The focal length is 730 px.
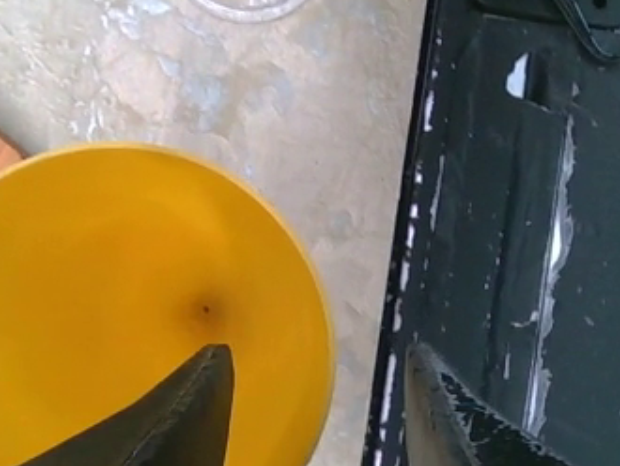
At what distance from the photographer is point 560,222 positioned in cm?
30.1

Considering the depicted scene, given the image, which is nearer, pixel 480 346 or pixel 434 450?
pixel 434 450

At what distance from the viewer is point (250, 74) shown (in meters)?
0.31

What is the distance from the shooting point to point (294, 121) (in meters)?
0.31

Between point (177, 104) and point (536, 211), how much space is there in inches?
6.14

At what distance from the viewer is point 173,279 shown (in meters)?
0.21

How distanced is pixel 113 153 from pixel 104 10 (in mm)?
184

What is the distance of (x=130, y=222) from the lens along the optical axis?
181mm

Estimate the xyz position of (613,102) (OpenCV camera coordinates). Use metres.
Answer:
(0.129, -0.055, 0.302)

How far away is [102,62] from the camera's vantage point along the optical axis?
0.31 metres

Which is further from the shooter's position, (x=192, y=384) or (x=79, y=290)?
(x=79, y=290)

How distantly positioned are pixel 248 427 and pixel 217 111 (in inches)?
6.37

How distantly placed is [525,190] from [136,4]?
0.18 metres

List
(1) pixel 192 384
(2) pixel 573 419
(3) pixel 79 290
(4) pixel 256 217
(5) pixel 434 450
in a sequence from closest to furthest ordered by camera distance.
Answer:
(5) pixel 434 450 < (1) pixel 192 384 < (4) pixel 256 217 < (3) pixel 79 290 < (2) pixel 573 419

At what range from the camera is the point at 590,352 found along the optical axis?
29.8 cm

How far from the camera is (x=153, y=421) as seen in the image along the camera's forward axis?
10.1cm

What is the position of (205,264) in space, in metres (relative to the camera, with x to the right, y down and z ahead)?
(-0.029, 0.009, 0.210)

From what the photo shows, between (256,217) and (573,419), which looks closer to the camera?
(256,217)

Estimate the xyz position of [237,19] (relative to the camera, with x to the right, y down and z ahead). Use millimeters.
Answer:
(-30, -89, 309)

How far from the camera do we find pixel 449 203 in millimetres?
304

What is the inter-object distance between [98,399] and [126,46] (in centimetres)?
17.0

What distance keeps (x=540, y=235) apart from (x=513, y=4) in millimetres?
98

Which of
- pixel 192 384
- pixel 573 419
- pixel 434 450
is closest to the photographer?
pixel 434 450
